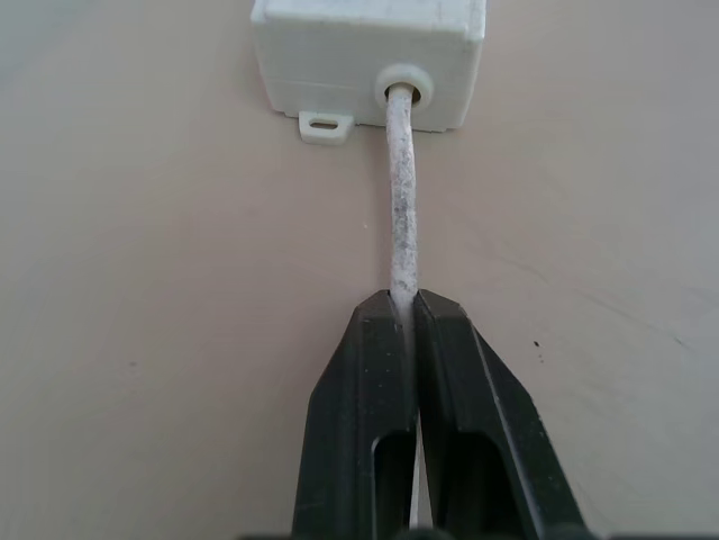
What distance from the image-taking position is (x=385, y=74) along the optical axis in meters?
0.115

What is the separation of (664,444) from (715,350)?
2.8 cm

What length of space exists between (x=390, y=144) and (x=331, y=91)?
0.084 ft

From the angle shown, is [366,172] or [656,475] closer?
[656,475]

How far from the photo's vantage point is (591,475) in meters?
0.095

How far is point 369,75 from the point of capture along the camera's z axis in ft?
0.387

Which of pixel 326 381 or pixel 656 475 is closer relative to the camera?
pixel 326 381

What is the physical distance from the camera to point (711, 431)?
98 millimetres

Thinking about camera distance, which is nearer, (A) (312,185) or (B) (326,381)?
(B) (326,381)

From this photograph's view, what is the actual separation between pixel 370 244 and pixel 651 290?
0.242 ft

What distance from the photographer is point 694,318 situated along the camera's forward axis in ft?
0.361

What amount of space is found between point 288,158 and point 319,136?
0.037 ft

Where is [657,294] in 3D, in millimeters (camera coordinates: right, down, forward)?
(77, 6, 113)

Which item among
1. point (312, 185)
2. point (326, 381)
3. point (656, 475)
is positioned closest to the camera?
point (326, 381)

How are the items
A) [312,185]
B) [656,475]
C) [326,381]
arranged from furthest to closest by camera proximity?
1. [312,185]
2. [656,475]
3. [326,381]

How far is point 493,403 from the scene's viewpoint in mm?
62

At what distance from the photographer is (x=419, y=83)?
0.116 metres

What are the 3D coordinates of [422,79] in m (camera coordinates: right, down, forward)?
(0.017, -0.050, 0.115)

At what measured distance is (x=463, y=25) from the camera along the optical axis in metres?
0.105

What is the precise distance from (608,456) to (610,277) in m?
0.044

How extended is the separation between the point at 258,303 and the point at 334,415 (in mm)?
59

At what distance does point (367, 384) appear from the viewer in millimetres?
64

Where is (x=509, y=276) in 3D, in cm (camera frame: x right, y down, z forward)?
(3.9, 0.1, 11.4)
